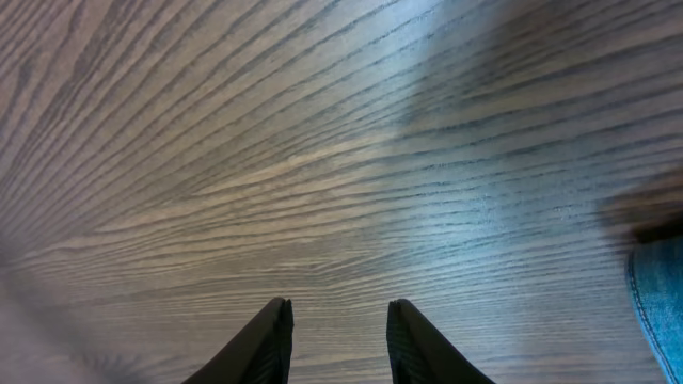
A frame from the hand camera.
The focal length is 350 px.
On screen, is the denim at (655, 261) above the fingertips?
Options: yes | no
yes
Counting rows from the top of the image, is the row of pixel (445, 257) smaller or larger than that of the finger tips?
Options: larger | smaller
smaller
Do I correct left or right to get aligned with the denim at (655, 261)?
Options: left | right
right
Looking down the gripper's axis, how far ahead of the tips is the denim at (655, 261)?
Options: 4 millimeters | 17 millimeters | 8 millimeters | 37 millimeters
37 millimeters
